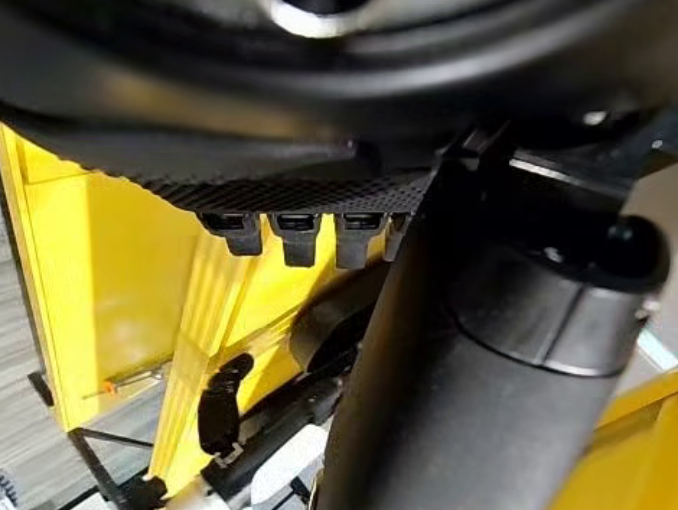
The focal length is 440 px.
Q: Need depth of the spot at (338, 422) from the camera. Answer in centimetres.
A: 8.9 centimetres
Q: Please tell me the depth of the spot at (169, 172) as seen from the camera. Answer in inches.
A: 2.6 inches
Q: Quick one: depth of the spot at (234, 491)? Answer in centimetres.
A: 37.4 centimetres
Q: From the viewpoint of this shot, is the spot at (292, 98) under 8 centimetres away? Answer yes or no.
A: yes
